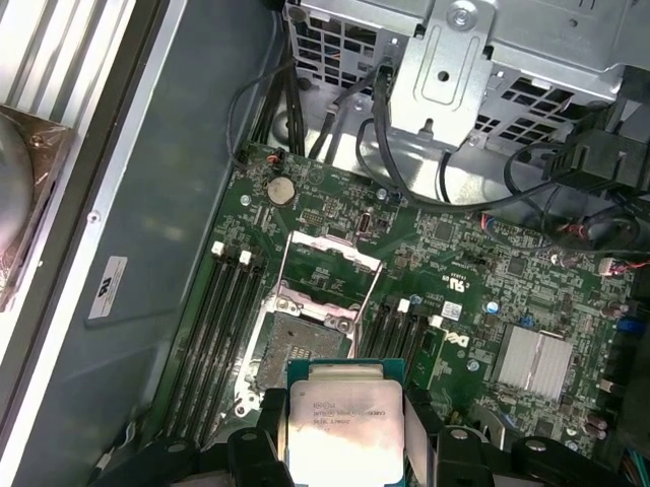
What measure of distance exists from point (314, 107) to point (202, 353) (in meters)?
0.207

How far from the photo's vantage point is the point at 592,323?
28.8 centimetres

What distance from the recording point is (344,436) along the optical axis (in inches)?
5.93

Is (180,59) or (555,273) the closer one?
(180,59)

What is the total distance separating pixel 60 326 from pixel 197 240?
0.142m

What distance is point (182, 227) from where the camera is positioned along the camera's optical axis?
9.70 inches

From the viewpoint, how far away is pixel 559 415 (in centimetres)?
28.5

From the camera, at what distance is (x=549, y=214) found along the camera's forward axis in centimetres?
30.0

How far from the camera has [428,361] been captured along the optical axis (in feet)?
0.946

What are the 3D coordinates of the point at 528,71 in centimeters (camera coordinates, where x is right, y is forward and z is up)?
(11.5, 22.2, 9.8)

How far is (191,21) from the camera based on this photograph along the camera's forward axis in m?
0.164

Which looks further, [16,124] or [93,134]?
[16,124]

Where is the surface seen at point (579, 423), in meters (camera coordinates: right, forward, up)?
(0.183, 0.285, -0.126)

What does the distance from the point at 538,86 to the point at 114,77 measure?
0.714 ft

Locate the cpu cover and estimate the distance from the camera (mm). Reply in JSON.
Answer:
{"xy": [335, 249], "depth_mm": 296}

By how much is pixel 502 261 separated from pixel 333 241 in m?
0.124

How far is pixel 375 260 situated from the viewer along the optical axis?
0.294 meters

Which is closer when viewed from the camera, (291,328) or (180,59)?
(180,59)
